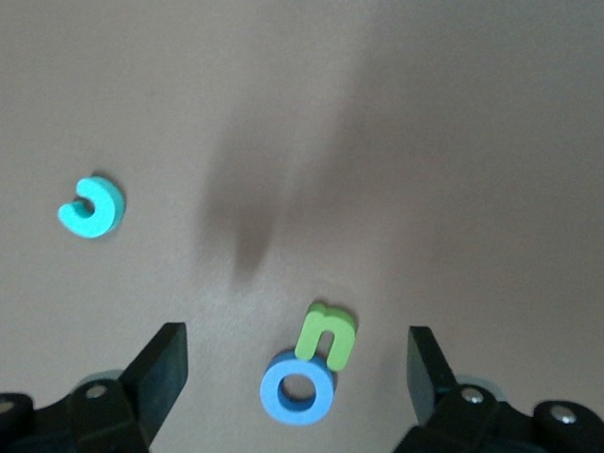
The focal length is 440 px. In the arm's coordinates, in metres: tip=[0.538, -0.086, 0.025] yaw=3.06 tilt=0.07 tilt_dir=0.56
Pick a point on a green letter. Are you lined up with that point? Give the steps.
Green letter: at (322, 318)
Spot straight below the gripper: (304, 324)
Error right in the image ≈ 0.009 m
Error up in the image ≈ 0.003 m
Image right, in the arm's axes = (cos(yaw), sin(yaw)) = (cos(3.06), sin(3.06)) = (-0.997, 0.082)
Image up, in the arm's axes = (-sin(yaw), cos(yaw)) = (-0.082, -0.997)
Move = error right · image right + error up · image up = 0.009 · (-0.997, 0.082) + 0.003 · (-0.082, -0.997) = (-0.009, -0.002) m
New position = tip + move = (0.538, -0.086) + (-0.009, -0.002) = (0.529, -0.088) m
Length of the move = √((-0.009)² + (-0.002)²) = 0.009 m
Lined up (within 0.02 m)? 0.009 < 0.02, so yes
